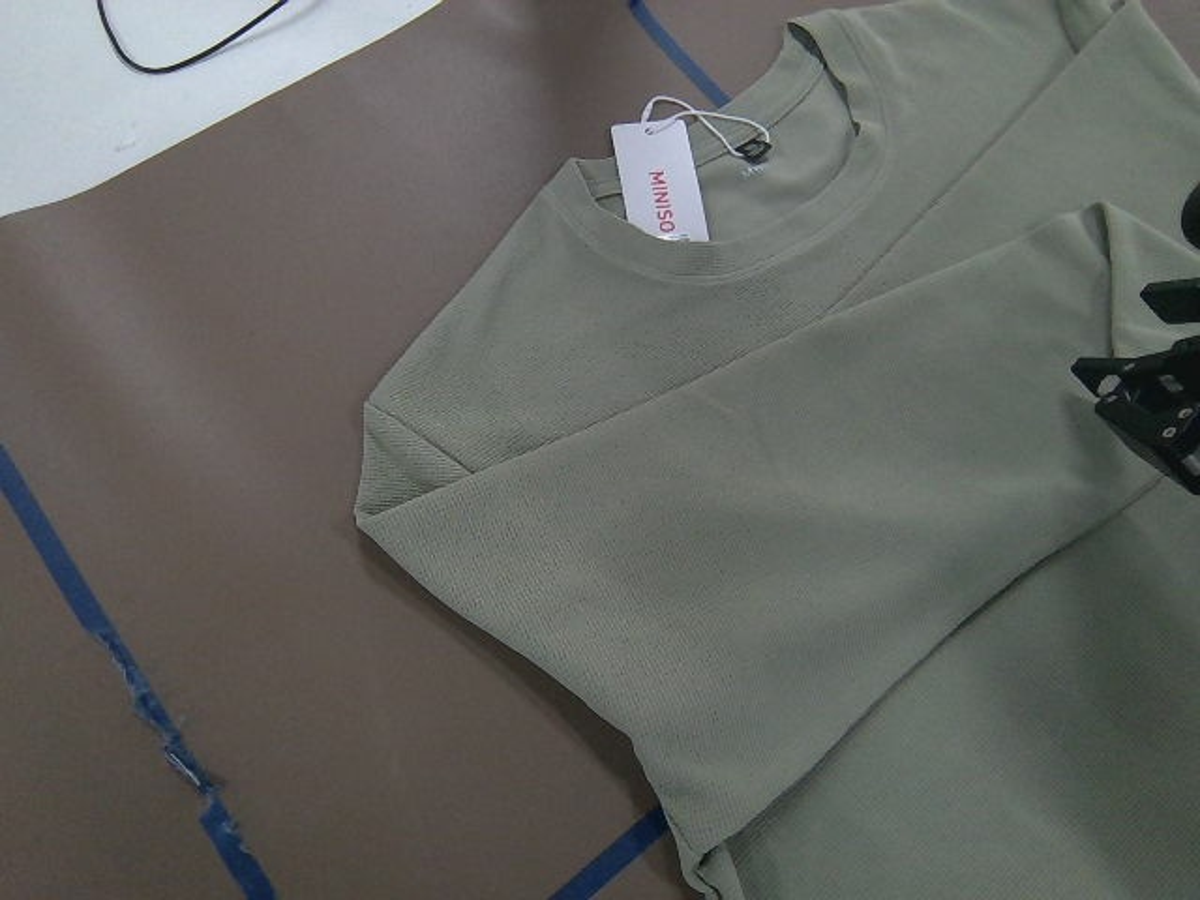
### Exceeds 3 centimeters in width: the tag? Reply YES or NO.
YES

